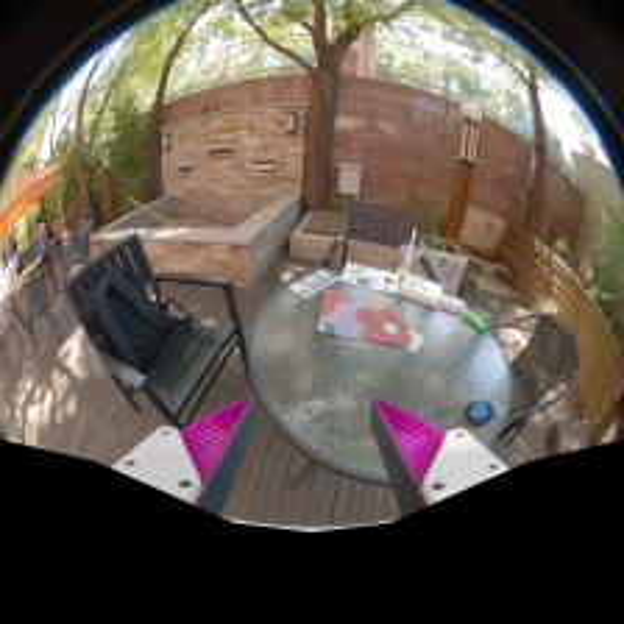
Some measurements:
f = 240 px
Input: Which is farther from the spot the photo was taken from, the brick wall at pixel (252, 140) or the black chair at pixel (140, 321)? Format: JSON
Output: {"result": "brick wall"}
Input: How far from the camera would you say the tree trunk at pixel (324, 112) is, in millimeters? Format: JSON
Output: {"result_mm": 2381}
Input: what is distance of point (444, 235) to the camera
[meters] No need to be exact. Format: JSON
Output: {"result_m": 2.25}
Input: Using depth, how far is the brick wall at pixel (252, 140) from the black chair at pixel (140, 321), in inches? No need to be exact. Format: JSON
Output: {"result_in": 123}
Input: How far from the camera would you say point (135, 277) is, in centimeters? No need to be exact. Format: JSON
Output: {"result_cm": 88}
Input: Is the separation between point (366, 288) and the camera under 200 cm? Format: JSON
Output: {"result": true}
